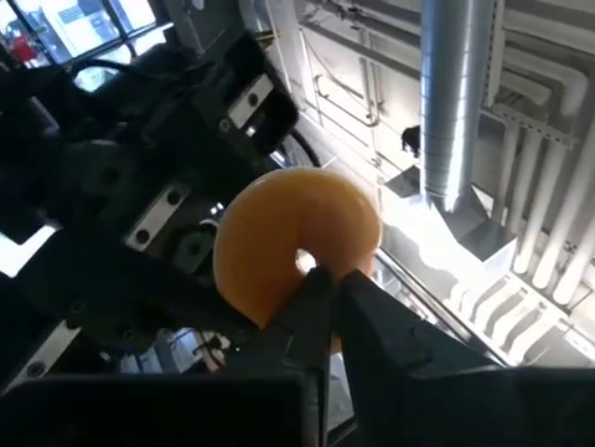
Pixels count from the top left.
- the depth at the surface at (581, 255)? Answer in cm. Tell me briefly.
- The camera sees the surface at (581, 255) at a depth of 253.3 centimetres.
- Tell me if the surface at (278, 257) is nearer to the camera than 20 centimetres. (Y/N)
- Y.
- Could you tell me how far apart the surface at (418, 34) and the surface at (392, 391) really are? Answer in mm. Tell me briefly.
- The real-world distance between the surface at (418, 34) and the surface at (392, 391) is approximately 3029 millimetres.
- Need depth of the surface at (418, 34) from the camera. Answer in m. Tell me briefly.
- The distance between the lens and the surface at (418, 34) is 2.682 metres.
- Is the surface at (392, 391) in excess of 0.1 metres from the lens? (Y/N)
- N.
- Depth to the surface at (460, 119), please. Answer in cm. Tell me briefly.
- The z-distance from the camera to the surface at (460, 119) is 231.7 centimetres.
